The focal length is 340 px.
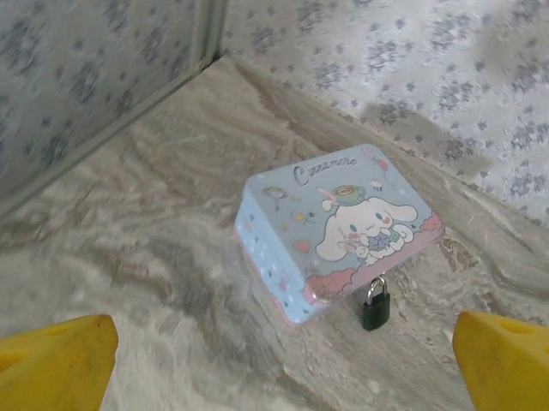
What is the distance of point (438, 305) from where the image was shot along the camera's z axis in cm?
37.0

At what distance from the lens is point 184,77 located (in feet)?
1.692

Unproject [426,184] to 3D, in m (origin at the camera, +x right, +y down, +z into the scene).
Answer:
(0.219, -0.030, 0.476)

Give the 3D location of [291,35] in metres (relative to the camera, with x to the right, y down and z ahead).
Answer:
(0.028, -0.257, 0.504)

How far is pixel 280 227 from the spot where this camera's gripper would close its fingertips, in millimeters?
179

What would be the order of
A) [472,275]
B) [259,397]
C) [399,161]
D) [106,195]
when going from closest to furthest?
[259,397]
[106,195]
[472,275]
[399,161]

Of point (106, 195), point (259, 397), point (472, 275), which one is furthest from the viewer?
point (472, 275)

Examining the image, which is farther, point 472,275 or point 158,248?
point 472,275

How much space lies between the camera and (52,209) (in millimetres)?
305

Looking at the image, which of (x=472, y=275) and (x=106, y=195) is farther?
(x=472, y=275)

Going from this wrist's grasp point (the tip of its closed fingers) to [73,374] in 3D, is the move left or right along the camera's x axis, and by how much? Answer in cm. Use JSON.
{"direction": "left", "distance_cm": 4.9}

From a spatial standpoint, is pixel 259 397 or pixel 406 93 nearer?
pixel 259 397

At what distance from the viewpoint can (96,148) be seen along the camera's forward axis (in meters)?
0.375

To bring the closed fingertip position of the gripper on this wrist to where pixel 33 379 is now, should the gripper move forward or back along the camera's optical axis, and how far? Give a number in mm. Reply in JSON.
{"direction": "back", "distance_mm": 26}

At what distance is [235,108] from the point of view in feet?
1.525

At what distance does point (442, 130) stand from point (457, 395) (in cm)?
35.1

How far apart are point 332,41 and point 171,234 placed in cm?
36.1

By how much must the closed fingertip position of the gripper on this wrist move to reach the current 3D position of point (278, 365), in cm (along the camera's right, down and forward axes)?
(0.3, 10.1, 19.1)

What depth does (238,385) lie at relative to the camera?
266 millimetres

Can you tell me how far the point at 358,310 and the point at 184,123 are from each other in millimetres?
297

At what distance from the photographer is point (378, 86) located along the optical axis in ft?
1.624

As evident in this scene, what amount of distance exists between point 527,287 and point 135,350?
0.464 metres

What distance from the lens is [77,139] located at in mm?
385

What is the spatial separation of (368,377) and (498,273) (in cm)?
24.8

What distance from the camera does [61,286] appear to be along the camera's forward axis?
27.0 cm

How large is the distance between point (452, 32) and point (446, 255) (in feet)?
0.919

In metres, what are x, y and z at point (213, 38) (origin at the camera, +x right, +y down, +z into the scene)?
(-0.096, -0.269, 0.536)
